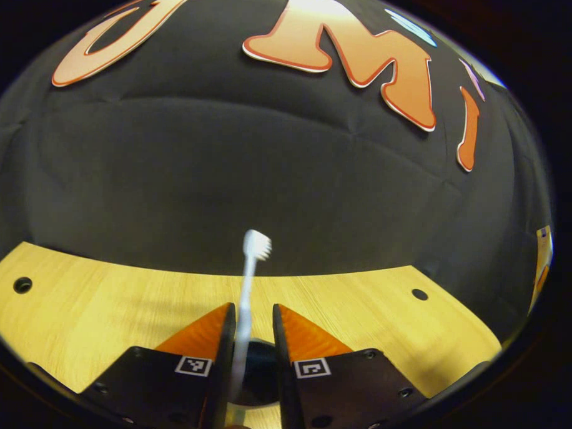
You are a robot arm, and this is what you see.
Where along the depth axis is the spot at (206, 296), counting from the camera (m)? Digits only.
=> 0.299
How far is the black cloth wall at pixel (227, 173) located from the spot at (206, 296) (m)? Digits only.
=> 0.236
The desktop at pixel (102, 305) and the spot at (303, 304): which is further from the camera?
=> spot at (303, 304)
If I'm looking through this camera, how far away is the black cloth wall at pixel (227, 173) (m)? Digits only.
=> 0.276
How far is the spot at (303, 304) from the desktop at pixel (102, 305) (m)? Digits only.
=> 0.356
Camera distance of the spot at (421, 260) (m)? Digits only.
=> 0.587
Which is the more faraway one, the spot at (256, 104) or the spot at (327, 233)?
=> spot at (327, 233)
